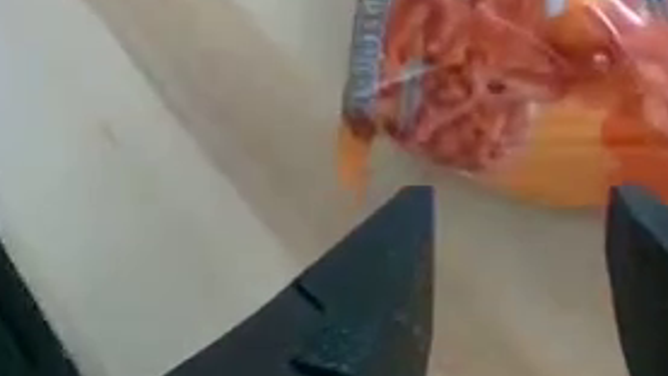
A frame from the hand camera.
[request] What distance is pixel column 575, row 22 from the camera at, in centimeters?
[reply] approximately 14 centimeters
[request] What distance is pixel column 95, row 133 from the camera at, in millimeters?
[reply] approximately 234 millimeters
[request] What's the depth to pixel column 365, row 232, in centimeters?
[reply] approximately 9 centimeters
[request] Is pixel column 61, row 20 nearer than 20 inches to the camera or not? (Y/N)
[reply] Y
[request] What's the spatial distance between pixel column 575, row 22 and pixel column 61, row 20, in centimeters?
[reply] approximately 16 centimeters
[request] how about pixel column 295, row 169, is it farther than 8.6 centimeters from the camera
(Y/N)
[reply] Y
